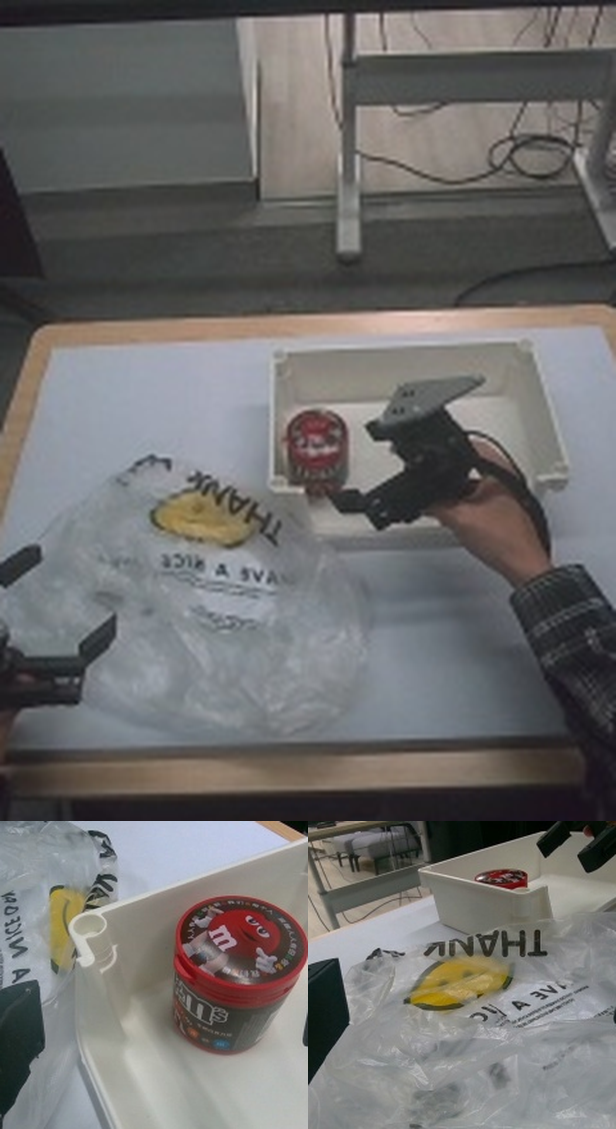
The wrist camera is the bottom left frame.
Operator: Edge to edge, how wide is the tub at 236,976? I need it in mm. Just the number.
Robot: 55
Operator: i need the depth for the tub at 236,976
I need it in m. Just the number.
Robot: 0.129
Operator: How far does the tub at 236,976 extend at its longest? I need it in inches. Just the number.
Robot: 3.6
